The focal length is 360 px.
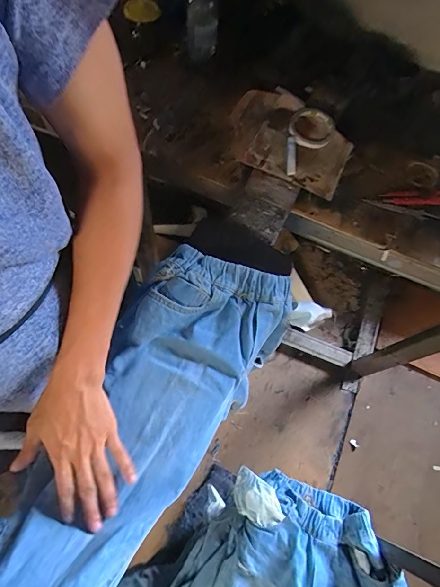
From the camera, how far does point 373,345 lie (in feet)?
4.633

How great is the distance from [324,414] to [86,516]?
3.580ft

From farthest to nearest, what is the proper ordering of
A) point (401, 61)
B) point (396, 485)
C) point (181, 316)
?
1. point (396, 485)
2. point (401, 61)
3. point (181, 316)

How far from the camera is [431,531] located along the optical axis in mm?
1274

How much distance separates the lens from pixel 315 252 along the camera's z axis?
1525 millimetres

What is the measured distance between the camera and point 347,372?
1372mm

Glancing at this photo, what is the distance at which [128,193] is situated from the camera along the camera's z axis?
378 millimetres

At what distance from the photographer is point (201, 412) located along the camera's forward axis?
513mm

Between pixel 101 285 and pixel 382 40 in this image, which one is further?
pixel 382 40

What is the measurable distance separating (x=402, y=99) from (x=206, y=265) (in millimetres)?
475

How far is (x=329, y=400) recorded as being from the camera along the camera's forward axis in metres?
1.370

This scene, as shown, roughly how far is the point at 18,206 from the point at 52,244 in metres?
0.073

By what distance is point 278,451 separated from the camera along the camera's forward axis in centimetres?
130.5

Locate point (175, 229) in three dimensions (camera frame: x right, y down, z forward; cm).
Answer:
(-17.8, -25.7, 144.6)

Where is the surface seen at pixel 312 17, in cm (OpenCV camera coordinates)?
(19.1, -57.0, 74.1)

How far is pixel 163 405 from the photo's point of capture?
0.505 meters

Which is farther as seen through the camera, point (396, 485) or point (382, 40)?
point (396, 485)

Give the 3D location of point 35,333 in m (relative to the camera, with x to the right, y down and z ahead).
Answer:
(-0.204, 0.044, 0.398)

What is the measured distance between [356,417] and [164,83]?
4.230 feet

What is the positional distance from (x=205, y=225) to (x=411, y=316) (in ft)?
2.838

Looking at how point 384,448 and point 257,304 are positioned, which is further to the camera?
point 384,448

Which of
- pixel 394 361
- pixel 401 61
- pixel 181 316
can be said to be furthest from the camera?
pixel 394 361

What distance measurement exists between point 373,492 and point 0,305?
4.715ft
